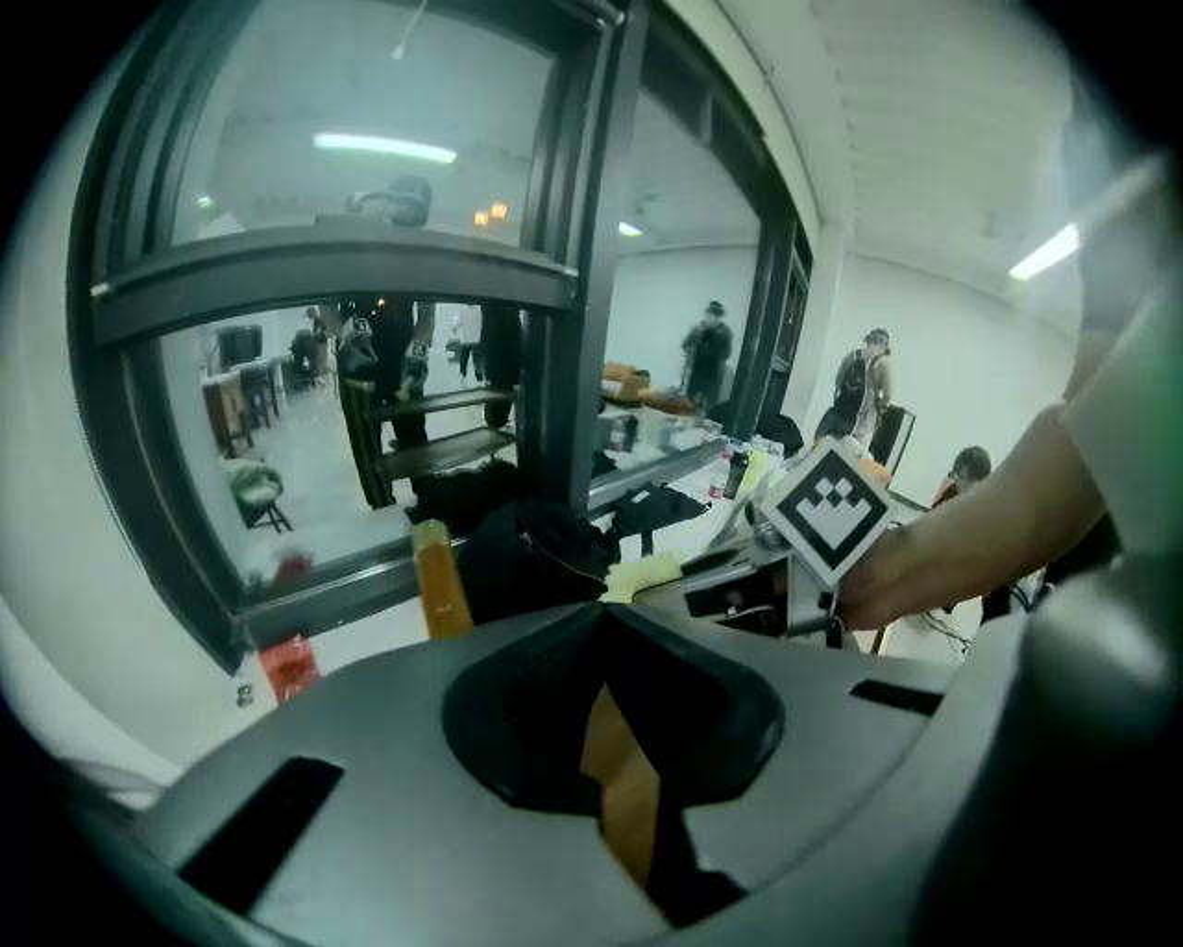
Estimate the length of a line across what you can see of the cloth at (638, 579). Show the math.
Real size: about 6.2 cm
Edge pixels: (608, 588), (681, 568)
Apparent size = sqrt((681 - 608)^2 + (588 - 568)^2) = 76 px
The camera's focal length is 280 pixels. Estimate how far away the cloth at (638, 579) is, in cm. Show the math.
Distance = focal length * real size / apparent size = 280 * 6.2 / 76 = 22.8 cm
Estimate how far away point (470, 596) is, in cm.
52.1
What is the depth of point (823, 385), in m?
2.183
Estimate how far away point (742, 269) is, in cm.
146.9
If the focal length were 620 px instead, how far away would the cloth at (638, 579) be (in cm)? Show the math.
Distance = focal length * real size / apparent size = 620 * 6.2 / 76 = 50.6 cm
